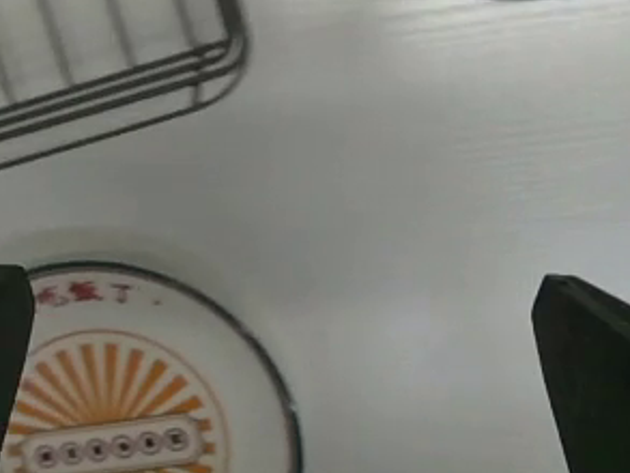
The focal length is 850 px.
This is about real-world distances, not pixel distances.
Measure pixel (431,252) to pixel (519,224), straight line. 44 mm
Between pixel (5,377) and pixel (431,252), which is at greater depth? pixel (431,252)
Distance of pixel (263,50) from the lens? 389 mm
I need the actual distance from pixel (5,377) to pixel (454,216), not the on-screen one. 294 mm
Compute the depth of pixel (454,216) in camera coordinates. 407 mm
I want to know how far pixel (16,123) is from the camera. 403 mm
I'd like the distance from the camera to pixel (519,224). 407 mm
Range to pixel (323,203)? 408 mm
